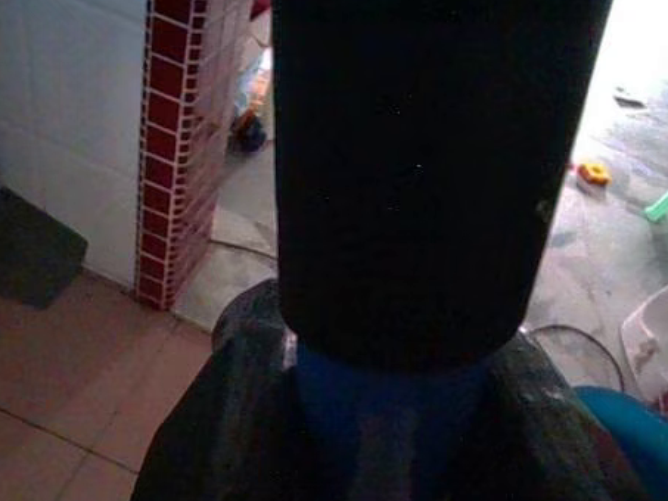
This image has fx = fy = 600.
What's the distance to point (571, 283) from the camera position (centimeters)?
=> 138.5
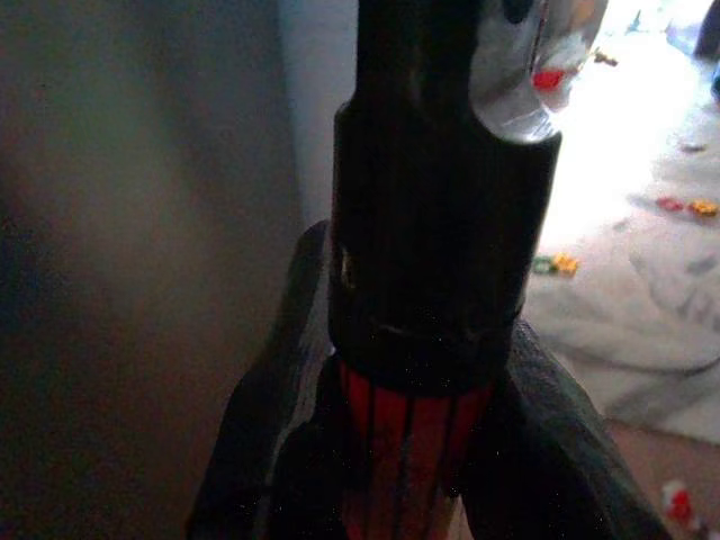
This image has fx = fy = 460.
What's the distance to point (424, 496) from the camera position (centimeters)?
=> 7.0
